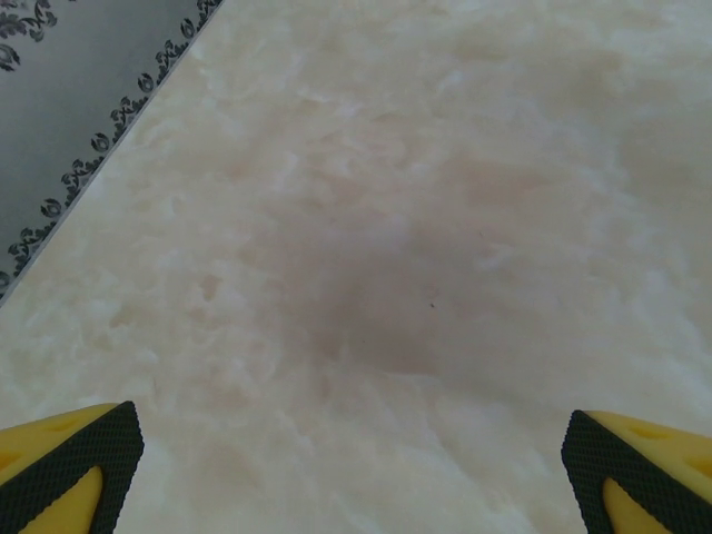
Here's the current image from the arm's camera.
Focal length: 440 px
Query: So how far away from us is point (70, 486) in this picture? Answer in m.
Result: 0.073 m
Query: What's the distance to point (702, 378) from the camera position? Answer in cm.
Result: 16.3 cm
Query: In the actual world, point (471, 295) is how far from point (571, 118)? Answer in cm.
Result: 10.5 cm
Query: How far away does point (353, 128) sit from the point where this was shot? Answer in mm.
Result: 237 mm
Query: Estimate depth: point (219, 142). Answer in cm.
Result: 25.1 cm
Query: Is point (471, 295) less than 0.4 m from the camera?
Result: yes
